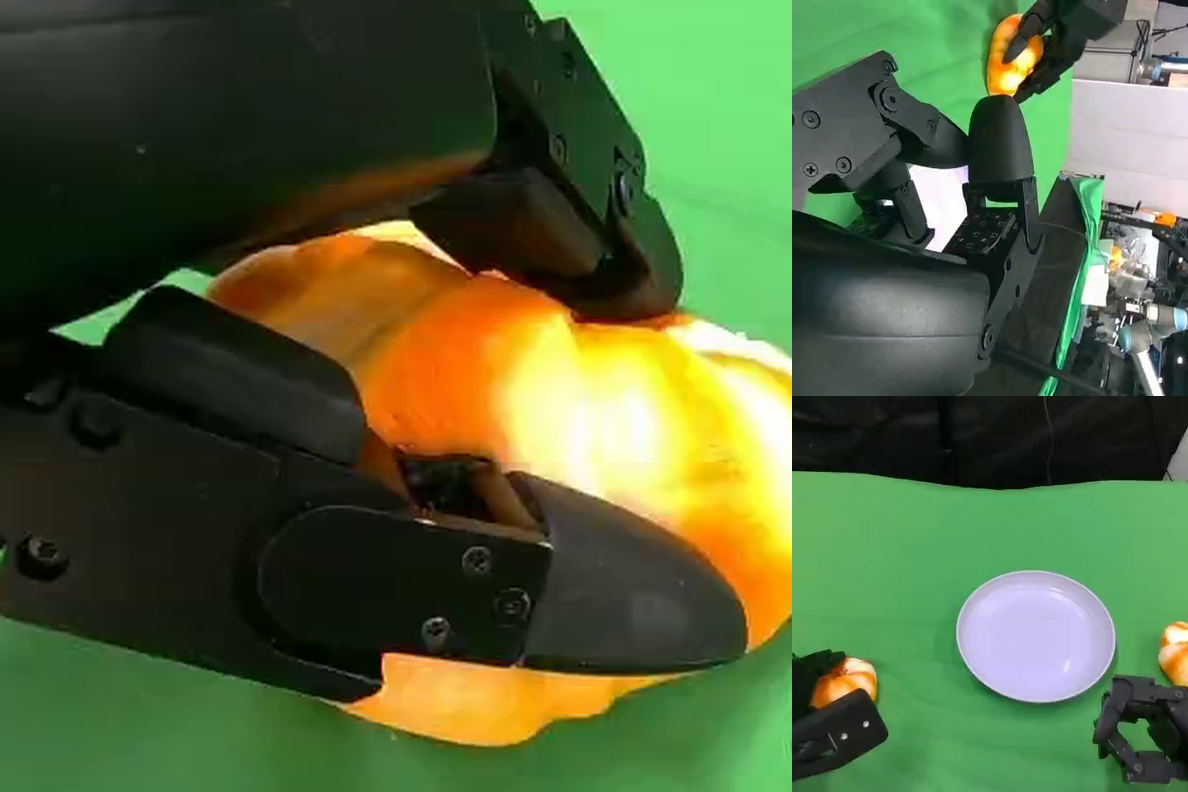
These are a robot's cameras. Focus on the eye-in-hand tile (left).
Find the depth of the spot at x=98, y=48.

~6.5 cm

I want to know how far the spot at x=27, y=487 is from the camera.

~8.1 cm

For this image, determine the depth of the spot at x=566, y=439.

~12.5 cm

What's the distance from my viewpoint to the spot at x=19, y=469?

~8.0 cm

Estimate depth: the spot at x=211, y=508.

~8.6 cm

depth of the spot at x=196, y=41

~6.8 cm

